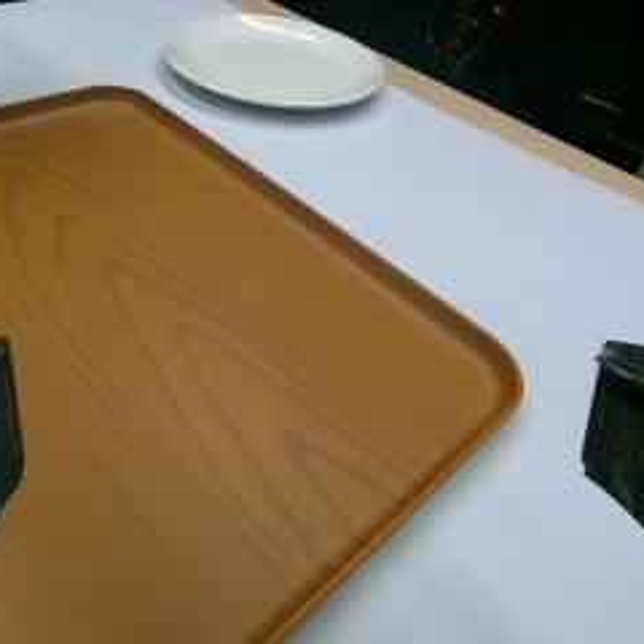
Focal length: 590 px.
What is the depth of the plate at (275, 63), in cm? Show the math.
Real size ≈ 19.8 cm
Edges: (165, 46), (382, 77)
Size in the image = √((382 - 165)² + (77 - 46)²) = 219 px
Depth = focal length · real size / size in the image = 590 · 19.8 / 219 = 53.3 cm
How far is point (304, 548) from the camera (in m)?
0.22
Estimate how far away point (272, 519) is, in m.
0.23
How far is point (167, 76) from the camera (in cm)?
50.9
